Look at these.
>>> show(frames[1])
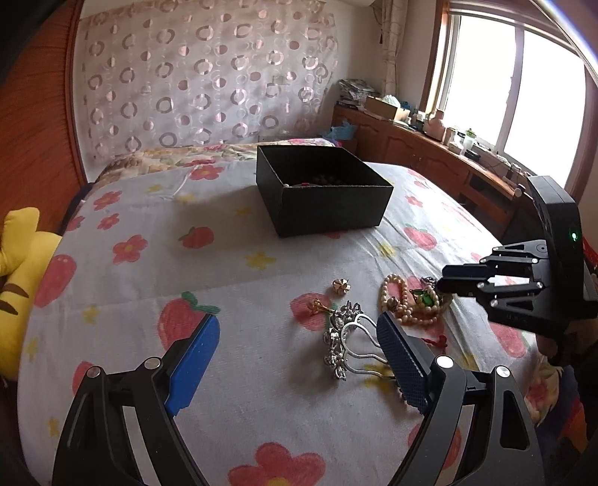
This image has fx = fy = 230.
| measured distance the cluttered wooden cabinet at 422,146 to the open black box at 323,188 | 1466 mm. |
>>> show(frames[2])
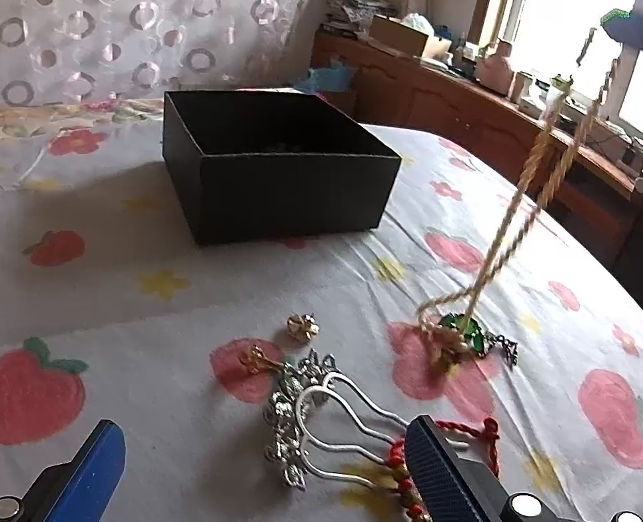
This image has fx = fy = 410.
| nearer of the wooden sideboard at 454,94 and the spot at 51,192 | The spot at 51,192. |
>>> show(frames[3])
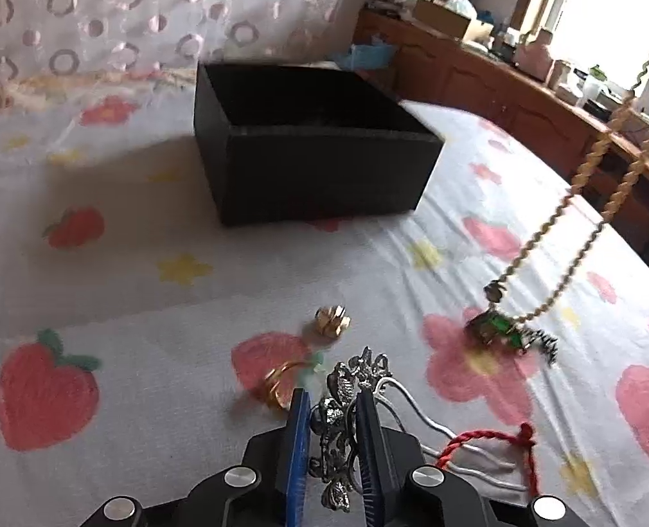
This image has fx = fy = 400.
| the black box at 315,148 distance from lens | 189 mm. |
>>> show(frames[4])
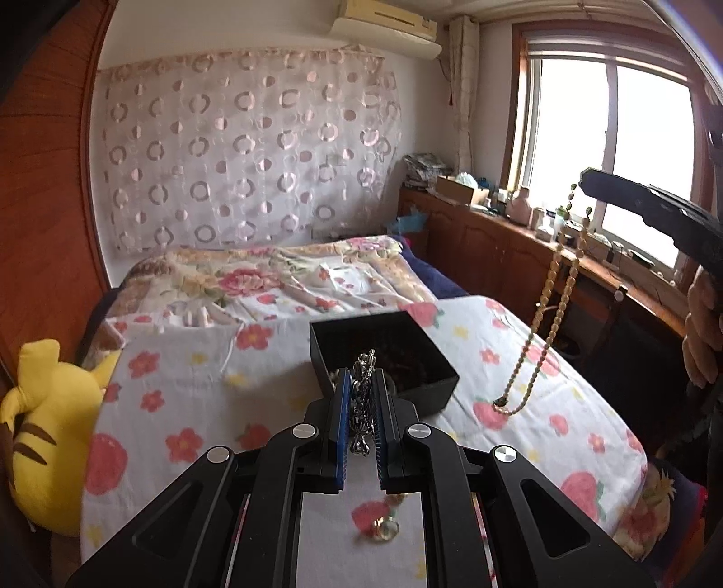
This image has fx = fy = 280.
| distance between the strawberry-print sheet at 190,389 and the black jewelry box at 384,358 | 243 mm. |
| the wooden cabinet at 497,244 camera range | 1434 mm. |
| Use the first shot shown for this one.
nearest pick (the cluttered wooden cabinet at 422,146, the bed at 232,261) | The bed. |
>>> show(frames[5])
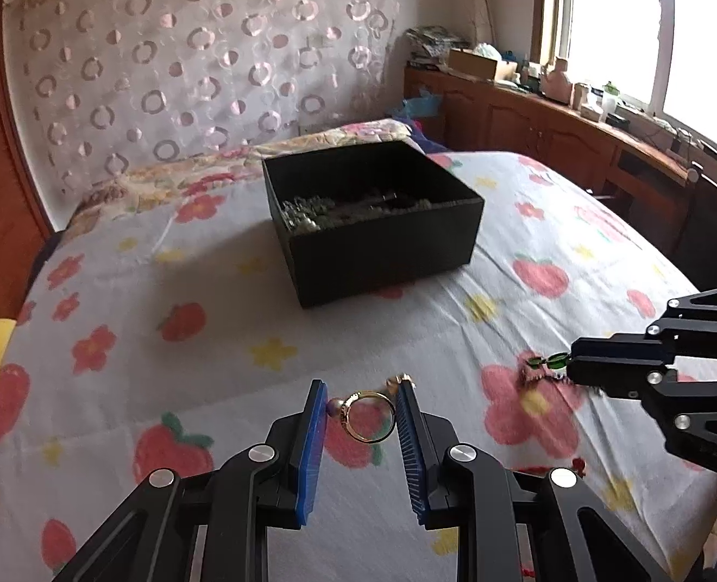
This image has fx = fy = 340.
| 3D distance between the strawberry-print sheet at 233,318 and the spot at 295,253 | 65 mm. |
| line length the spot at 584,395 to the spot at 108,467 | 271 mm. |
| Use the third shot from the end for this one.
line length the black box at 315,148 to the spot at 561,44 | 1857 mm. |
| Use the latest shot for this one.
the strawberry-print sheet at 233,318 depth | 202 mm. |
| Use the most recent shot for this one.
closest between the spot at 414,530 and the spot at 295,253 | The spot at 414,530. |
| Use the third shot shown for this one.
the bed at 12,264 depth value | 156 mm. |
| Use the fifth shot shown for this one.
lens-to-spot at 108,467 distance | 122 mm. |
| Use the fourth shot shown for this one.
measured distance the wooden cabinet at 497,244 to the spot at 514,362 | 1282 mm. |
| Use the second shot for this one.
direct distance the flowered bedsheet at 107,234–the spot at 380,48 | 1873 mm. |
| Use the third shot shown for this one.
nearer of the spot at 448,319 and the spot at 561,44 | The spot at 448,319. |
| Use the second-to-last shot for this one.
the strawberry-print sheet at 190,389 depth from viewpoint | 272 mm. |
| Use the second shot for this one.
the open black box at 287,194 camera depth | 227 mm. |
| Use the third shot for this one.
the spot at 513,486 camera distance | 127 mm. |
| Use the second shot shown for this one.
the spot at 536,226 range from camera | 383 mm. |
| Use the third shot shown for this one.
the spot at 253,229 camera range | 209 mm. |
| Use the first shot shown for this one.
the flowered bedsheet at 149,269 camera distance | 176 mm. |
